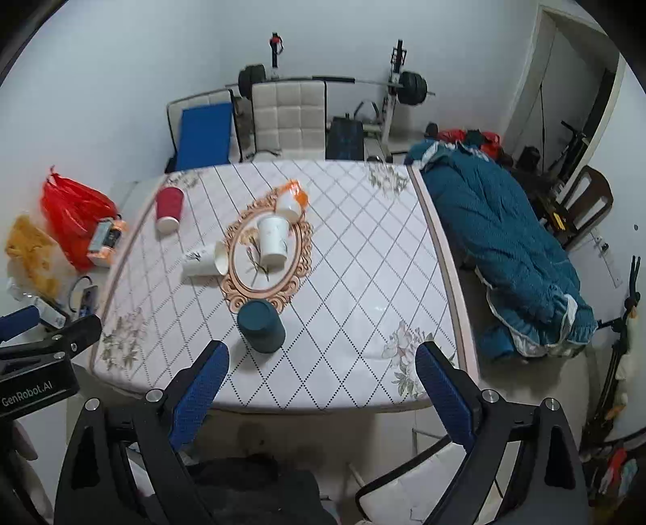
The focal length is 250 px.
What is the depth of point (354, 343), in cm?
44.3
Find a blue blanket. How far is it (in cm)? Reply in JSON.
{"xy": [485, 210], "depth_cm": 113.7}
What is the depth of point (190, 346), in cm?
42.7
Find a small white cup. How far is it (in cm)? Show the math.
Location: (274, 226)
Endpoints: (273, 214), (276, 267)
Apparent size = sqrt((276 - 273)^2 + (267 - 214)^2) = 53 px
Actual size ≈ 11.1 cm
Depth = focal length * actual size / apparent size = 250 * 11.1 / 53 = 52.4 cm
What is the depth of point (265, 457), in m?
0.80
